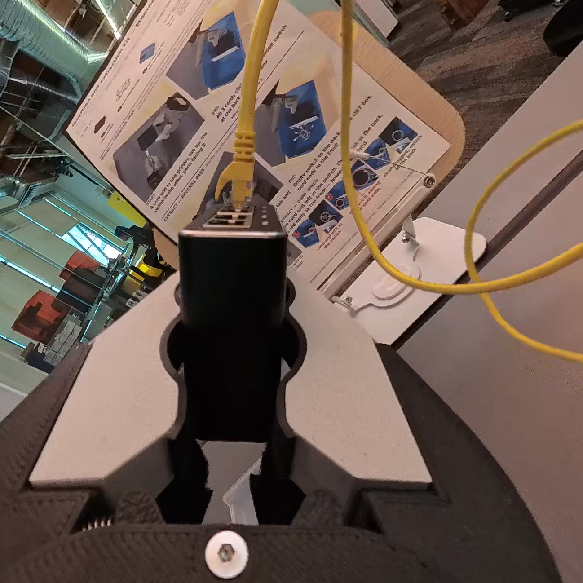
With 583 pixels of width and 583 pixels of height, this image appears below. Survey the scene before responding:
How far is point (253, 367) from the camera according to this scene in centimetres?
10.0

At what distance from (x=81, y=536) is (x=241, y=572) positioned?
24mm

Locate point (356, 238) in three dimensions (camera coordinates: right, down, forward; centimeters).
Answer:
(7.1, -6.1, 44.0)

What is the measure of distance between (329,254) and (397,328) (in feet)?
0.516

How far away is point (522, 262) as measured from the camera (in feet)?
1.490

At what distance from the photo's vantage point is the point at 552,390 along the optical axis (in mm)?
356

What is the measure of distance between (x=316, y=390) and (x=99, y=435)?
0.046 meters

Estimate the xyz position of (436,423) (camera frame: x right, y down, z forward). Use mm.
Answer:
(28, 27, 77)

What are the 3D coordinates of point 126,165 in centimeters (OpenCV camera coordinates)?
(-21.2, -16.0, 43.8)

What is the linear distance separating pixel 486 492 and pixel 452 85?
9.115 ft

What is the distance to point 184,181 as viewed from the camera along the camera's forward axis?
43.1 cm

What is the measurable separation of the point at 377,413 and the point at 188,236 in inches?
2.35

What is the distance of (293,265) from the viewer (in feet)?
1.469

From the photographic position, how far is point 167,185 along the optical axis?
1.418ft

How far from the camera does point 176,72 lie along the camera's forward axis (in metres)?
0.425

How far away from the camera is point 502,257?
0.477m

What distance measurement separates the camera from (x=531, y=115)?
0.587 metres

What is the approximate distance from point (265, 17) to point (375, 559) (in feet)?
0.506
